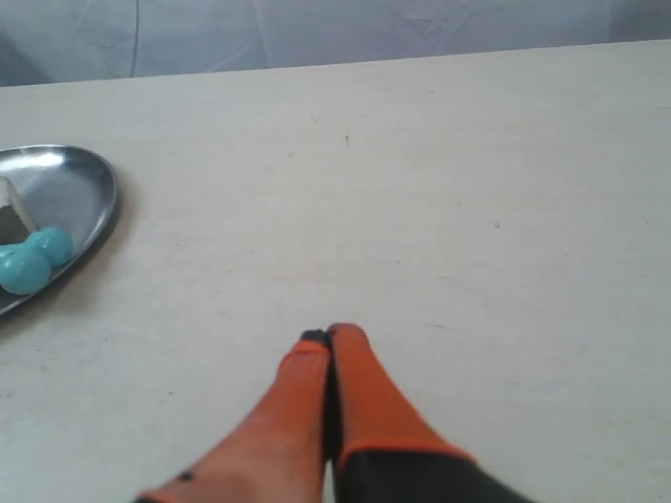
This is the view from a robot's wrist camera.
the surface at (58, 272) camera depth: 39.0 centimetres
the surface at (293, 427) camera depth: 7.6 centimetres
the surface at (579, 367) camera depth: 29.5 centimetres
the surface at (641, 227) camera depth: 37.3 centimetres
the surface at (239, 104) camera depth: 61.4 centimetres
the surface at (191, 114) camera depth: 60.8 centimetres
